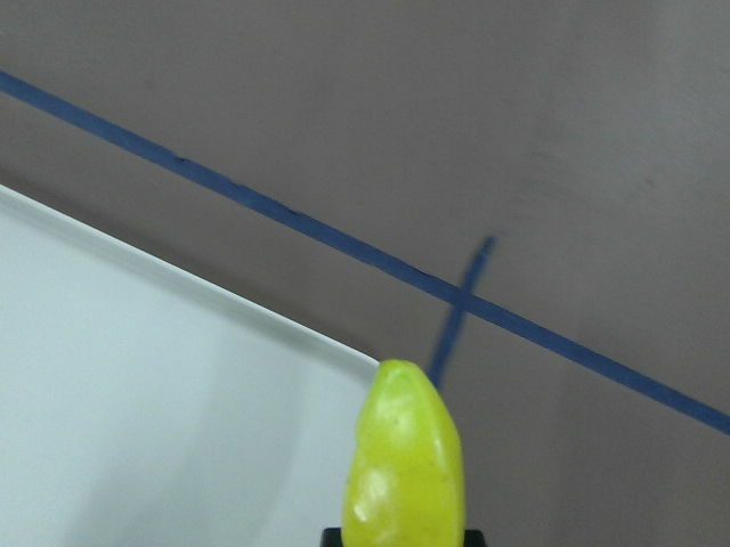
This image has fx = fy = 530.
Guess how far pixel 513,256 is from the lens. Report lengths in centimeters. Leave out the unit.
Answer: 29.1
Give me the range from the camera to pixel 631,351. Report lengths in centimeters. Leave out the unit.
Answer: 28.8
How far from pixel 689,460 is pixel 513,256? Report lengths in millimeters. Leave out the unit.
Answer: 142
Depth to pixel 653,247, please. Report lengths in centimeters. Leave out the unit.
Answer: 29.6
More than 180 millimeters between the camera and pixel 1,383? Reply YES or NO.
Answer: YES.
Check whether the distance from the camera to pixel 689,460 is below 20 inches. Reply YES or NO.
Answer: YES.
